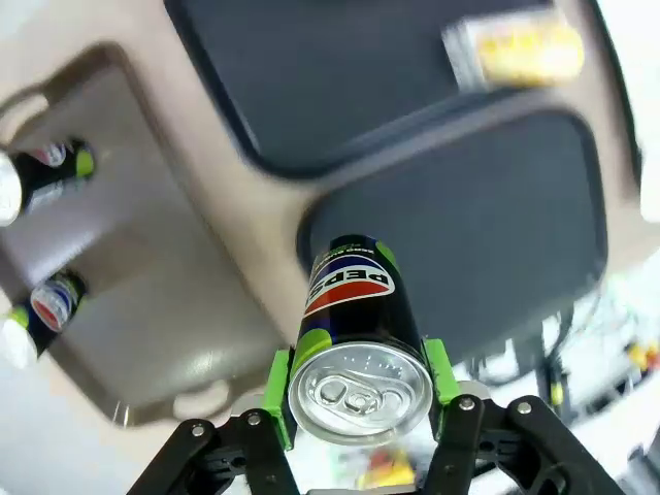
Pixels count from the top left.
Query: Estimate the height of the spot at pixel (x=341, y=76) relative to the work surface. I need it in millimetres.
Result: 0 mm
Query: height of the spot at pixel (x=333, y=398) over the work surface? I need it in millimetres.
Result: 232 mm
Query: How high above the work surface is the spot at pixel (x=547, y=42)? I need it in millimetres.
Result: 85 mm
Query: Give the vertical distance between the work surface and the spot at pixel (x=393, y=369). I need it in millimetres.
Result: 231 mm
